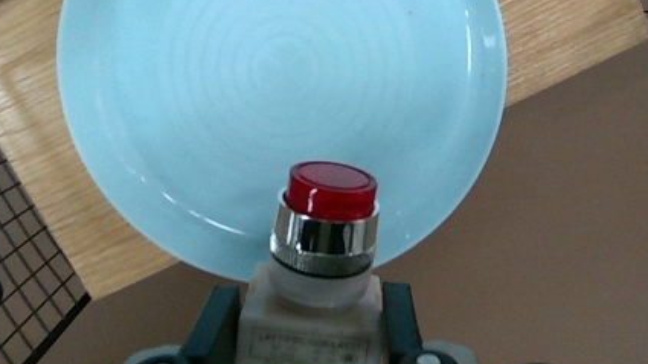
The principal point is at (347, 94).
Estimate the offset from the camera to the red button in meters, expressed along x right, y down, z forward. [-0.004, 0.022, 0.136]
